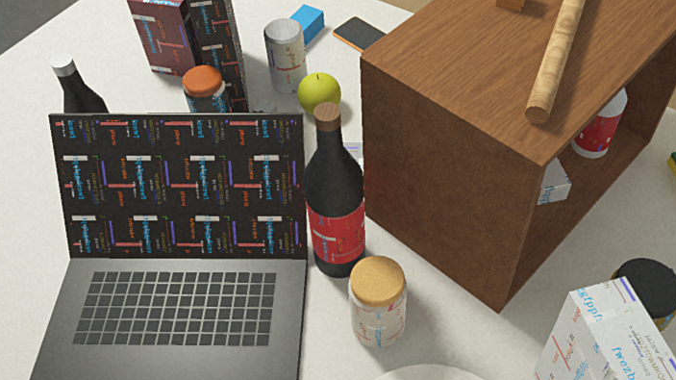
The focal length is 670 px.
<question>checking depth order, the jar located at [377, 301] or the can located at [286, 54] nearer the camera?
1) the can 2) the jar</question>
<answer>2)</answer>
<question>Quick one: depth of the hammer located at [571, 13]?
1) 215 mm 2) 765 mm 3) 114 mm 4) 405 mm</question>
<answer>2)</answer>
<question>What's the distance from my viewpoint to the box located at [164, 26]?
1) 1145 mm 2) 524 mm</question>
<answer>1)</answer>
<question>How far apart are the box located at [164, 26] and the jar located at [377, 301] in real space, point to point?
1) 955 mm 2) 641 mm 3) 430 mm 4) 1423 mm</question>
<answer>2)</answer>
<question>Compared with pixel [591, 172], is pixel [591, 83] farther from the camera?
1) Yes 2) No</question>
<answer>2)</answer>
